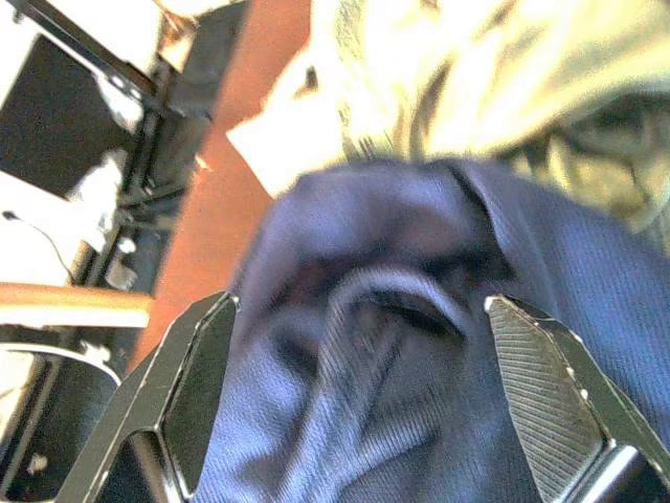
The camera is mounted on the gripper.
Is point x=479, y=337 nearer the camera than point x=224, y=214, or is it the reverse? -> Point x=479, y=337
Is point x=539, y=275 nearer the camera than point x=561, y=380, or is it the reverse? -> Point x=561, y=380
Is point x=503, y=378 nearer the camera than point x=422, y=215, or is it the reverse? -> Point x=503, y=378
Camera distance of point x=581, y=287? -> 112 millimeters
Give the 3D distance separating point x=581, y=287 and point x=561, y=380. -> 48 millimeters
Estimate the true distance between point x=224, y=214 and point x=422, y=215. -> 170 millimeters
